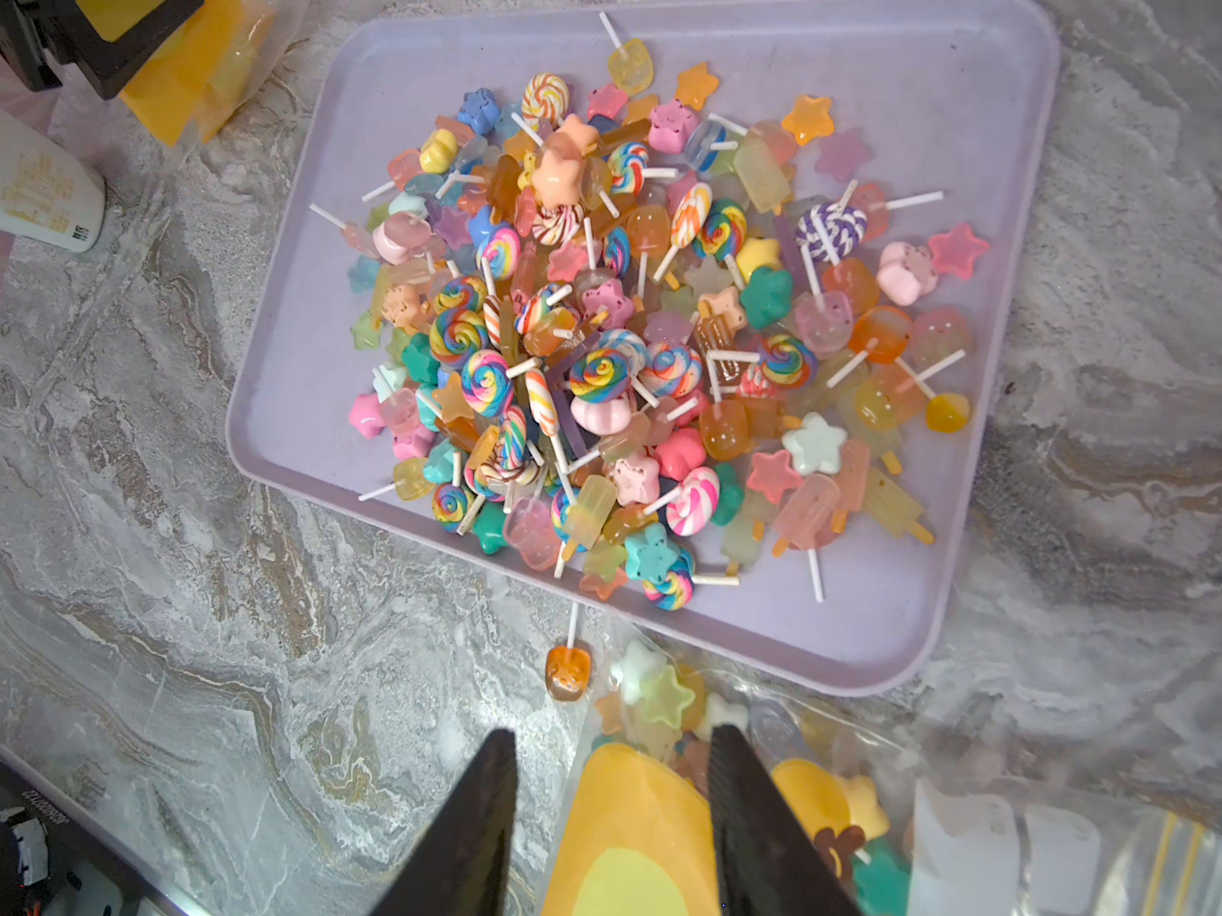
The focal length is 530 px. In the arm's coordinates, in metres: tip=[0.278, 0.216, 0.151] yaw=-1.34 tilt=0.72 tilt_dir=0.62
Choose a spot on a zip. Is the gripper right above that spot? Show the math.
Zip: at (1160, 859)
Where the gripper would land: (705, 654)
Error right in the picture ≈ 0.145 m
Error up in the picture ≈ -0.055 m
Picture right, in the arm's axes = (cos(yaw), sin(yaw)) = (cos(-1.34), sin(-1.34)) = (0.229, -0.973)
Picture up, in the arm's axes = (-sin(yaw), cos(yaw)) = (0.973, 0.229)
Move = error right × picture right + error up × picture up = 0.145 × (0.229, -0.973) + (-0.055) × (0.973, 0.229) = (-0.020, -0.154) m
New position = tip + move = (0.278, 0.216) + (-0.020, -0.154) = (0.258, 0.062) m
Distance to move = √((-0.020)² + (-0.154)²) = 0.155 m
Lined up (within 0.02 m)? 0.155 ≥ 0.02, so no
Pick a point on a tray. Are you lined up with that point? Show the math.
Tray: at (991, 82)
Where the gripper would land: (705, 654)
Error right in the picture ≈ 0.124 m
Error up in the picture ≈ 0.215 m
Picture right, in the arm's axes = (cos(yaw), sin(yaw)) = (cos(-1.34), sin(-1.34)) = (0.229, -0.973)
Picture up, in the arm's axes = (-sin(yaw), cos(yaw)) = (0.973, 0.229)
Move = error right × picture right + error up × picture up = 0.124 × (0.229, -0.973) + 0.215 × (0.973, 0.229) = (0.238, -0.071) m
New position = tip + move = (0.278, 0.216) + (0.238, -0.071) = (0.516, 0.145) m
Distance to move = √(0.238² + (-0.071)²) = 0.248 m
Lined up (within 0.02 m)? 0.248 ≥ 0.02, so no
